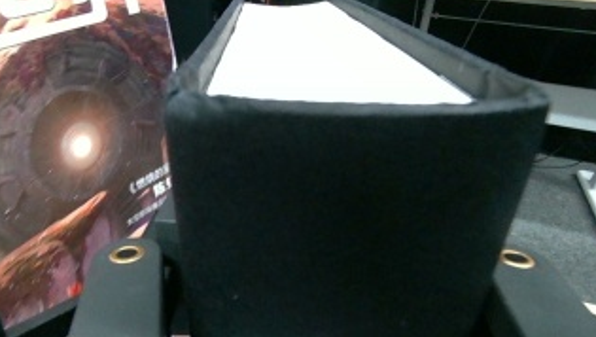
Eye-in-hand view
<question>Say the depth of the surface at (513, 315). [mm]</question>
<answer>About 65 mm.</answer>
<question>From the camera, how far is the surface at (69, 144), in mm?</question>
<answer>Roughly 173 mm.</answer>
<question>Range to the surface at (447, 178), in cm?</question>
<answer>About 5.3 cm from the camera.</answer>
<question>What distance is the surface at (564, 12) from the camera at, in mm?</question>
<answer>Its depth is about 1580 mm.</answer>
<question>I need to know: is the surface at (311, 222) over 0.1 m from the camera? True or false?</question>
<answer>false</answer>
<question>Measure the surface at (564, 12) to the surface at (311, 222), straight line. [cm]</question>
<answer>I get 189.2 cm.</answer>
